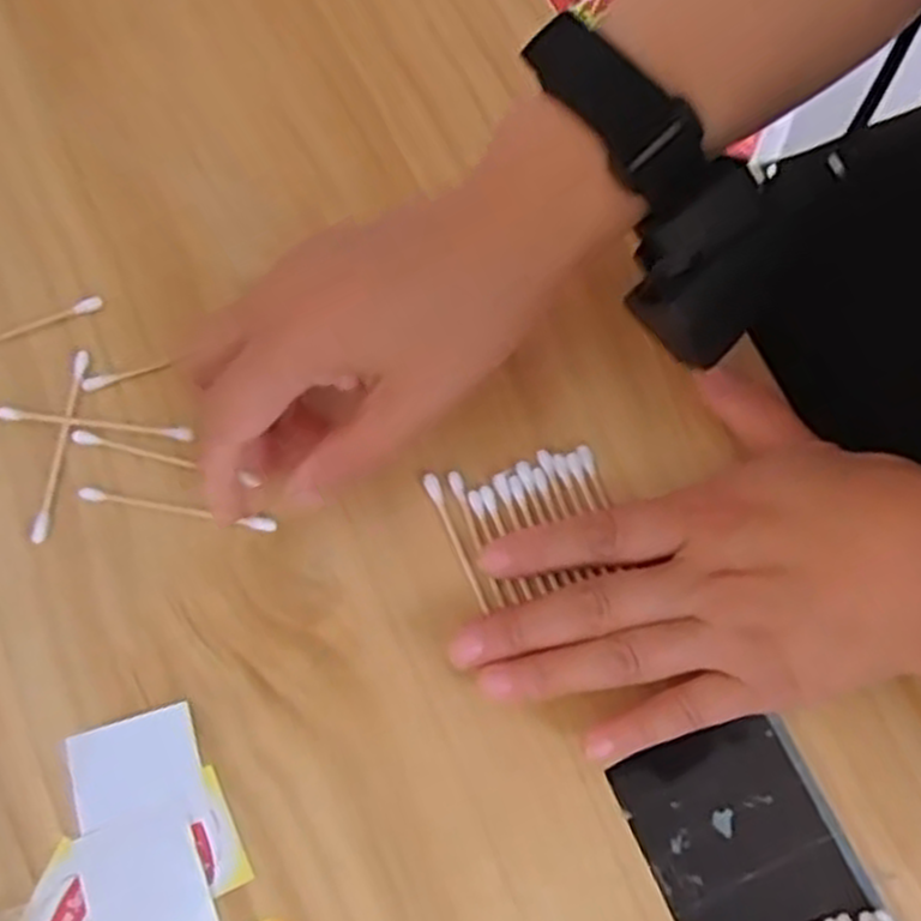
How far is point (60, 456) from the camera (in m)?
0.343
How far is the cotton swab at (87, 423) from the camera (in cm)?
34.6
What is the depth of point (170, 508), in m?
0.334
